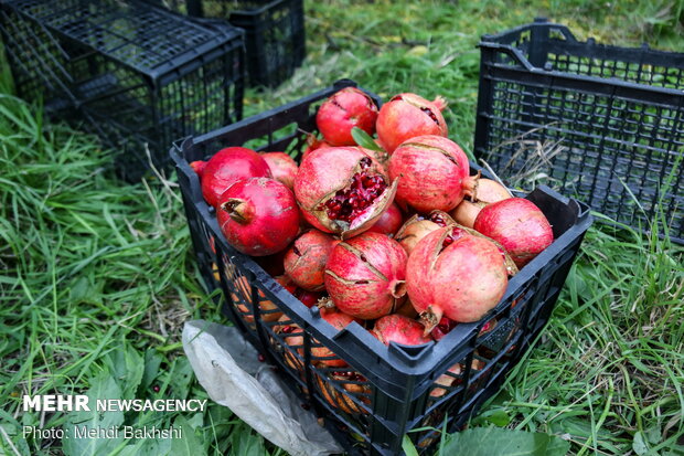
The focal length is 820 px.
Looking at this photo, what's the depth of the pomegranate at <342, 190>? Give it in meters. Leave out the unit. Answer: 0.799
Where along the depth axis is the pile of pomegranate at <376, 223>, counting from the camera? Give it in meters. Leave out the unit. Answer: 0.853
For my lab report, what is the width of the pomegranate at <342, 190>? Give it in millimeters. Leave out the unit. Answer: 96
